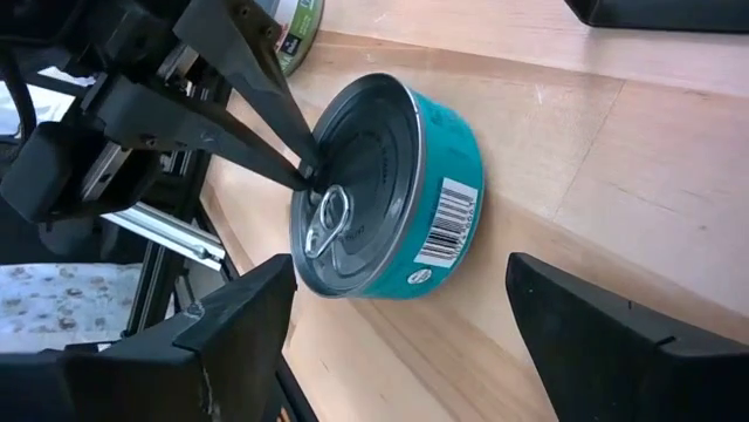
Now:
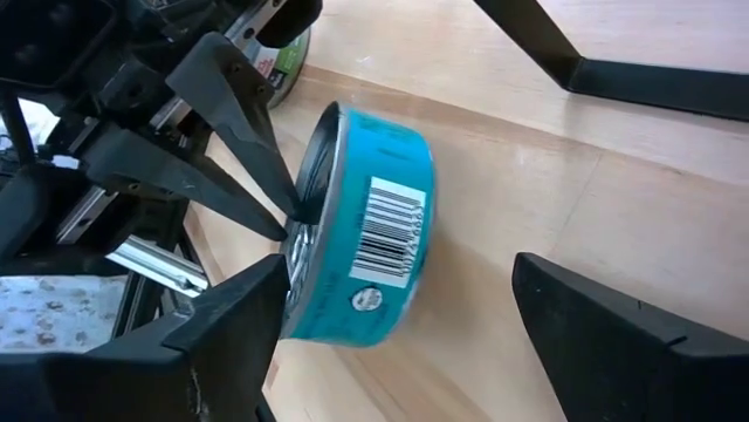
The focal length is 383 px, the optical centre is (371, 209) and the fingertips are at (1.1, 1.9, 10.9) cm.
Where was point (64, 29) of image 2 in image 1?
out of view
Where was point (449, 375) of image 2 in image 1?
[469, 318]
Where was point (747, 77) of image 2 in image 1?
out of view
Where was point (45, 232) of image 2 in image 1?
[70, 189]
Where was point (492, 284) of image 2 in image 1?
[511, 224]
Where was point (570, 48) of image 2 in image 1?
out of view
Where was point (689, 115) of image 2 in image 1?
[714, 35]
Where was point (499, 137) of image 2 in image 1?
[516, 80]
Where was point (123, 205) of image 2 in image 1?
[137, 158]
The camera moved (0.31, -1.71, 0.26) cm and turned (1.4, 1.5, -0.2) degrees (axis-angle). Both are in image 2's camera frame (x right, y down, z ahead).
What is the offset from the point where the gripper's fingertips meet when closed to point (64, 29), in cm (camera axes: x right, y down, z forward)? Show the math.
Same point in image 1: out of view, so can't triangulate
Depth by eye ≈ 13.2 cm
Right of the camera ≈ -10.7 cm
Down from the camera ≈ -6.3 cm
Offset = (right, down, depth) - fingertips = (-10.7, -6.3, 13.2) - (1.1, 1.9, 10.9) = (-11.8, -8.2, 2.3) cm
Between the fingers? no
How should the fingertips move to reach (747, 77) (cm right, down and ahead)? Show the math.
Same point in image 1: out of view, so can't triangulate
Depth by eye ≈ 9.0 cm
Right of the camera = (x - centre x) × depth / focal length = (747 - 371) × 9.0 / 383 = 8.8 cm
Down from the camera = (y - centre y) × depth / focal length = (77 - 209) × 9.0 / 383 = -3.1 cm
Offset = (right, down, depth) - fingertips = (8.8, -3.1, 9.0) - (1.1, 1.9, 10.9) = (7.7, -5.0, -1.9) cm
Between the fingers? no
